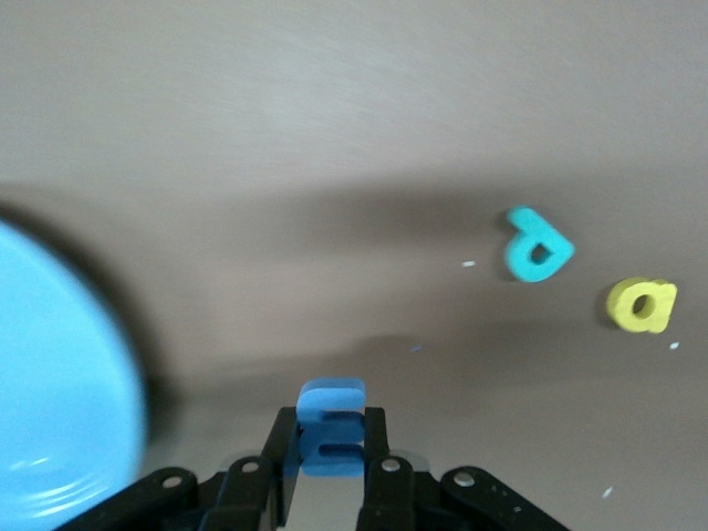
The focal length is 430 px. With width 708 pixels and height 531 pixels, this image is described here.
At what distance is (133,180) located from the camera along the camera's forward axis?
7.64 inches

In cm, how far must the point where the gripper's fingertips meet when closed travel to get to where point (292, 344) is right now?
5.9

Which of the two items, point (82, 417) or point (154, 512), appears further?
point (82, 417)

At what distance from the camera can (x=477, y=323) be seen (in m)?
0.20

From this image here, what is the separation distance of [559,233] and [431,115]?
77 mm

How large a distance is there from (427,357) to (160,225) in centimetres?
14.2

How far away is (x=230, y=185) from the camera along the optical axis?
193mm

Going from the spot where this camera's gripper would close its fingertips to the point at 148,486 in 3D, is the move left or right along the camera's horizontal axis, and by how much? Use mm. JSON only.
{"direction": "left", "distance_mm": 42}

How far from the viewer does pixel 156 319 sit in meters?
0.21

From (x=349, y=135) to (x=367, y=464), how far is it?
0.425ft

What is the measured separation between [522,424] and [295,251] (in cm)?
14.5

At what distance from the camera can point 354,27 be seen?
0.565 feet

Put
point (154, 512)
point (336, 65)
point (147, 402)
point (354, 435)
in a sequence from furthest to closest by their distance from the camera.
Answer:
point (147, 402) → point (336, 65) → point (354, 435) → point (154, 512)

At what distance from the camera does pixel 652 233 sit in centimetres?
18.9

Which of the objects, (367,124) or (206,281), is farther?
(206,281)

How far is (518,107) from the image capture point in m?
0.18

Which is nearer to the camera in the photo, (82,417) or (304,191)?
(304,191)

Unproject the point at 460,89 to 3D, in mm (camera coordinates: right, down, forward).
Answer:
(43, -75, 177)

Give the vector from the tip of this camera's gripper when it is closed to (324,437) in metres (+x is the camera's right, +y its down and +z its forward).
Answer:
(-0.001, -0.004, -0.014)

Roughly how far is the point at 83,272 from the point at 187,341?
6.0cm

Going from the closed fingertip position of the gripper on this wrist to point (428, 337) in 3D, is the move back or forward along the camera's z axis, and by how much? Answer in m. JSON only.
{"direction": "forward", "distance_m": 0.044}

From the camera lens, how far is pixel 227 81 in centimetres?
18.1

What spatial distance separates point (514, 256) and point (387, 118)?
8.1 cm

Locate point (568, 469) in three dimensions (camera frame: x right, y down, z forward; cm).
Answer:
(11.2, 10.6, 22.6)

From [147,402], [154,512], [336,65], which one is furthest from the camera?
[147,402]

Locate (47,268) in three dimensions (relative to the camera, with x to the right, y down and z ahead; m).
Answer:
(-0.135, -0.001, 0.185)

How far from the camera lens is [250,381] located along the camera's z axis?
0.721 ft
